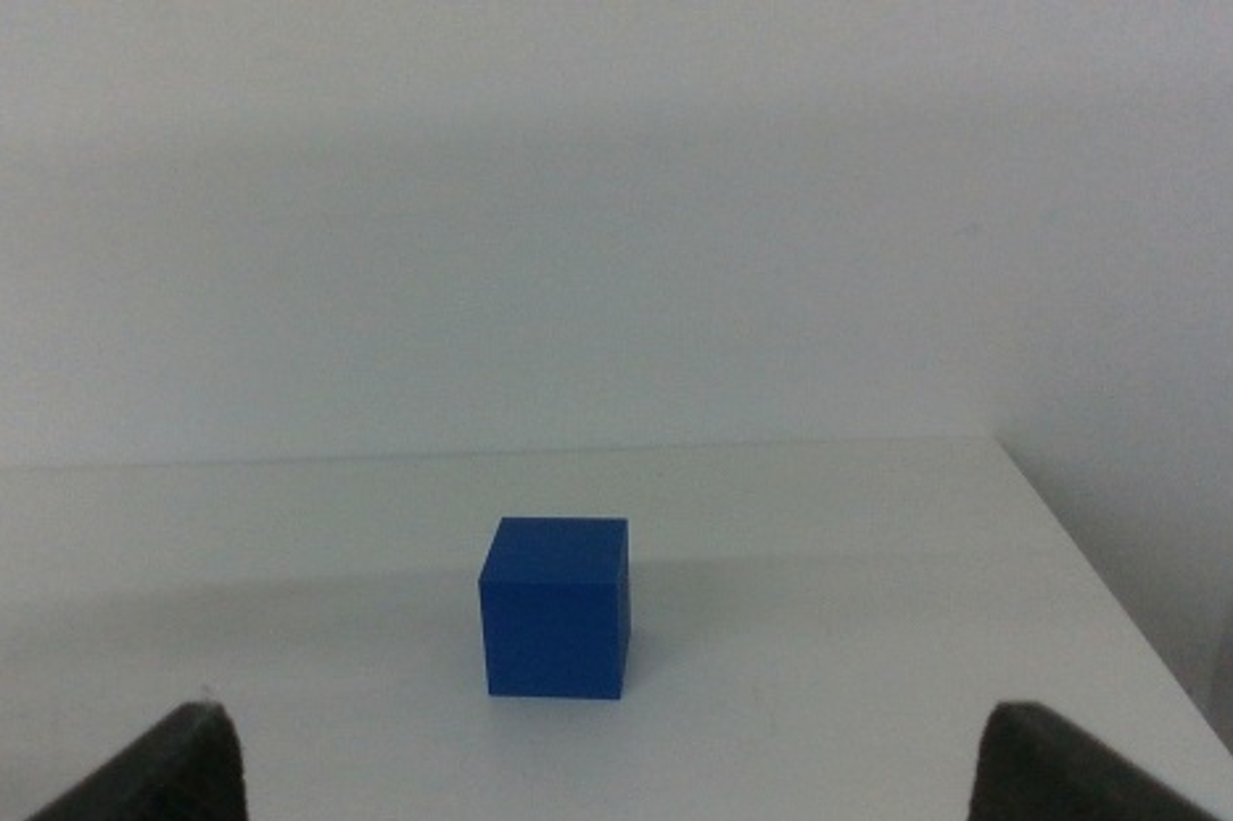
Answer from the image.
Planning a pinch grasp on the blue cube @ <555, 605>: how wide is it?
2.1 inches.
